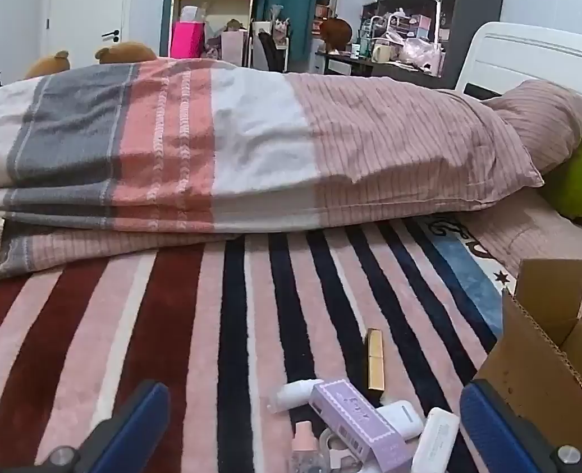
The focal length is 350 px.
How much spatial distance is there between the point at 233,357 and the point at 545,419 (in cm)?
31.1

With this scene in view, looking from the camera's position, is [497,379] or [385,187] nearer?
[497,379]

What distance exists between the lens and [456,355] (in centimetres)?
37.4

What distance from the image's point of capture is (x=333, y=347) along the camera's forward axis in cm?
37.9

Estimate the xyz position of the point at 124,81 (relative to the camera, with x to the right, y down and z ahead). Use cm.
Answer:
(-30.6, -29.2, 53.5)

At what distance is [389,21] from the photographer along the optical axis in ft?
6.130

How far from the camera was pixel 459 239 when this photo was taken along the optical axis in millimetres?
624

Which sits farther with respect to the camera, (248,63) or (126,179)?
(248,63)

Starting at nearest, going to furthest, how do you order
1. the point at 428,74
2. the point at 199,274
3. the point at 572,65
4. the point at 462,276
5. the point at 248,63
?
1. the point at 199,274
2. the point at 462,276
3. the point at 572,65
4. the point at 428,74
5. the point at 248,63

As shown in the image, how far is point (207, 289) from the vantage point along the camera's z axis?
0.450 metres

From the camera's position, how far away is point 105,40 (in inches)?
91.98

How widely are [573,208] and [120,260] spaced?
2.948 feet

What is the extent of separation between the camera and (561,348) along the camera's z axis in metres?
0.301

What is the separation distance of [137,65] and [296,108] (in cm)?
32.2

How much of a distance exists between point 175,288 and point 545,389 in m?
0.434

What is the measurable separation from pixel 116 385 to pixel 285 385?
17.8 centimetres

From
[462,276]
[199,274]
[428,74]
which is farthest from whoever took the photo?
[428,74]

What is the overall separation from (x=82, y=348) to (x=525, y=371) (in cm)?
44.9

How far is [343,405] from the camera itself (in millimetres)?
271

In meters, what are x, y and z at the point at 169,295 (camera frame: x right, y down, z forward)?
(-0.161, 0.074, 0.429)

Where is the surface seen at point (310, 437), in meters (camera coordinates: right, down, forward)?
(0.015, 0.175, 0.265)

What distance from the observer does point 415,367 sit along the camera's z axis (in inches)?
14.06

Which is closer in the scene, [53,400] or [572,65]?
[53,400]
